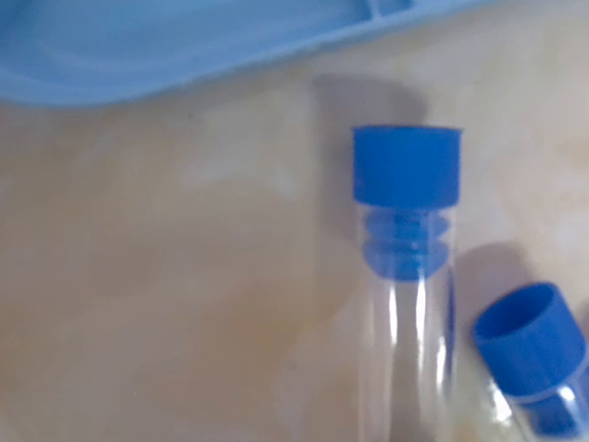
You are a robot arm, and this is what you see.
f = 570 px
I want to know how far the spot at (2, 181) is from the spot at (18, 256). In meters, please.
0.011 meters
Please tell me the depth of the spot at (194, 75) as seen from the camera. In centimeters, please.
7.5 centimeters
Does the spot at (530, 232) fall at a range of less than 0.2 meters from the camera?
yes
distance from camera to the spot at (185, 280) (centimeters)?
9.7 centimeters
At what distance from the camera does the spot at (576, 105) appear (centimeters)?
8.8 centimeters
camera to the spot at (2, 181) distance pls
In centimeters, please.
9.7 centimeters
